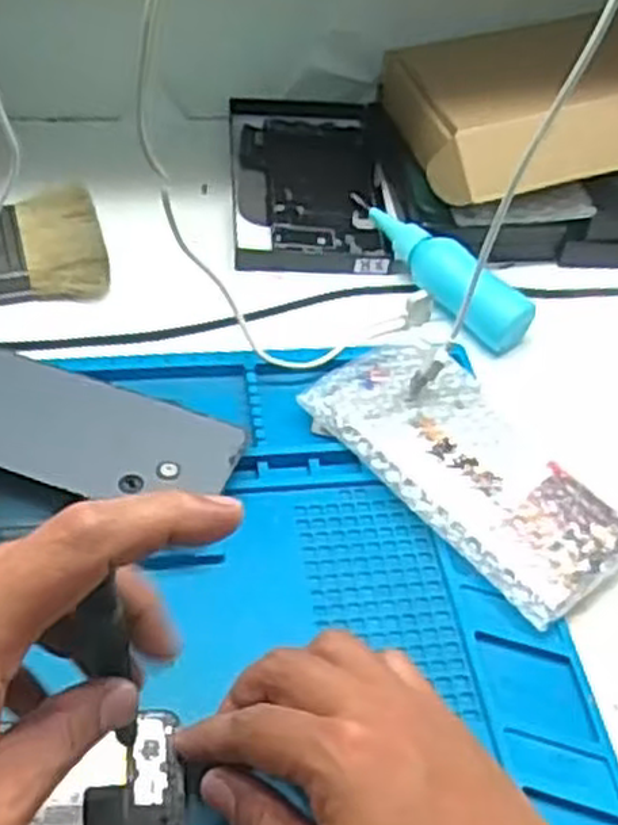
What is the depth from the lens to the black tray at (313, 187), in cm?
65.3
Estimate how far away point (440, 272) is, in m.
0.556
